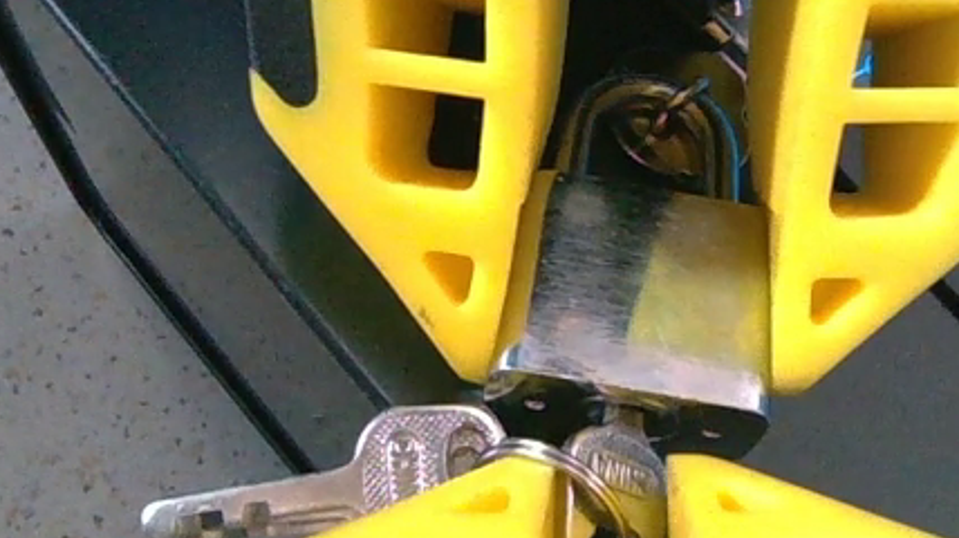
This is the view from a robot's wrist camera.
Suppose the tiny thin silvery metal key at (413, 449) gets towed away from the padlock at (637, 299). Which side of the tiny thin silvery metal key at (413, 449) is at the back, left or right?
right
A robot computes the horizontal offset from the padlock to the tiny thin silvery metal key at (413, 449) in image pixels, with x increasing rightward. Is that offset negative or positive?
negative
